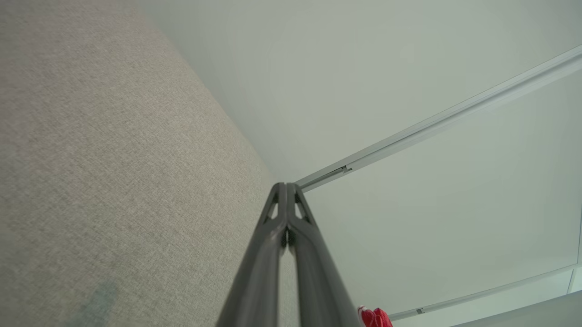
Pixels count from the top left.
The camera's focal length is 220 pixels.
Query: Checking: how far is the surface at (379, 200) from my camera right now?
Result: 0.891m.
Query: Estimate how far from the lens the surface at (434, 244) is.
Result: 0.997m.
Query: Give me the depth of the surface at (356, 176).
Result: 0.840m.
Query: So which is further, the surface at (227, 250) or the surface at (519, 95)?
Result: The surface at (519, 95).
